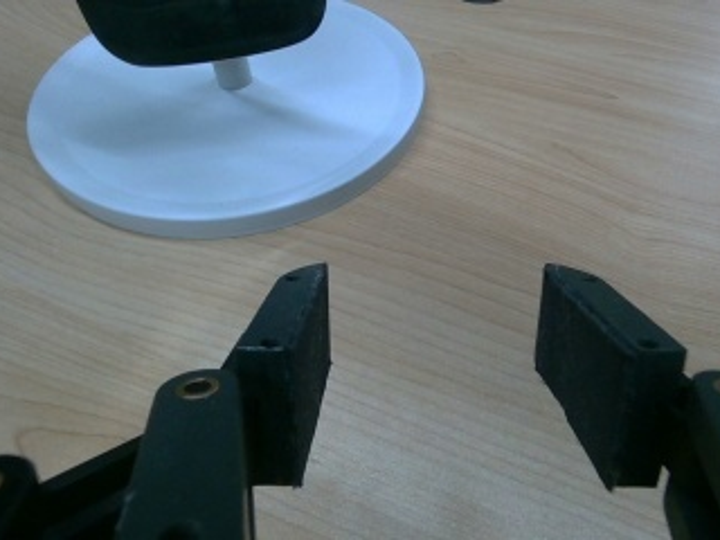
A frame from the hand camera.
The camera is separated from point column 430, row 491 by 15.4 cm.
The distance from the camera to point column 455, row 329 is 18.8 cm.
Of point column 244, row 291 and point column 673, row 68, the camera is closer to point column 244, row 291.
